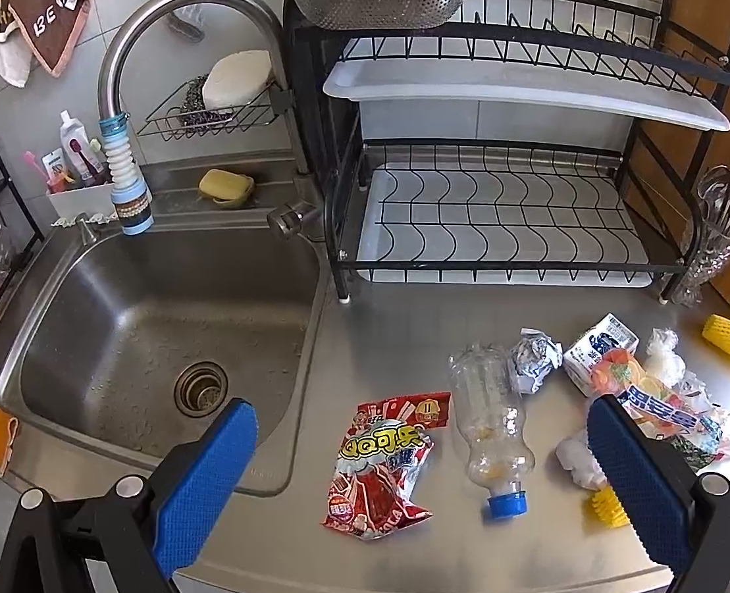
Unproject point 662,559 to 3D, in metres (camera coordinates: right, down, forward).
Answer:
(0.061, 0.058, 0.056)

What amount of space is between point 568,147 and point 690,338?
330mm

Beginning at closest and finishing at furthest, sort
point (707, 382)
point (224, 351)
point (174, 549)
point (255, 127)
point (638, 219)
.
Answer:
point (174, 549) < point (707, 382) < point (638, 219) < point (255, 127) < point (224, 351)

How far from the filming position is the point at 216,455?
0.302ft

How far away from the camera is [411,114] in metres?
0.538

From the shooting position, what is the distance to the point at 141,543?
59mm

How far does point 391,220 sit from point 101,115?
36.5 cm

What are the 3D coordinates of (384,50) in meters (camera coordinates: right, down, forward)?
(0.011, -0.219, 0.314)

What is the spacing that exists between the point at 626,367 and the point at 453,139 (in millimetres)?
394

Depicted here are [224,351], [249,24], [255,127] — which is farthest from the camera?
[224,351]

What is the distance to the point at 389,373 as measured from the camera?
0.410 metres

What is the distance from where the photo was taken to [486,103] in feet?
1.668

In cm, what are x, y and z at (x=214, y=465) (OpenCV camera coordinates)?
(-3.9, 4.2, 9.1)

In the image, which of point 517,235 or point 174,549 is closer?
point 174,549

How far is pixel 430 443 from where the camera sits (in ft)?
1.056

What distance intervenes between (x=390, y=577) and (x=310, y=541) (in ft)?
0.250

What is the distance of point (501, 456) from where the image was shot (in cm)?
29.5

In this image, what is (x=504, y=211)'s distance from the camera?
48.9cm

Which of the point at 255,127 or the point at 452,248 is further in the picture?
the point at 255,127

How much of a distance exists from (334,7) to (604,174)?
517mm

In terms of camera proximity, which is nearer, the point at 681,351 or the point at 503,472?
the point at 503,472

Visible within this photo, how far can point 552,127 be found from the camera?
1.682ft

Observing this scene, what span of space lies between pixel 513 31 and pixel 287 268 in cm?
51.4
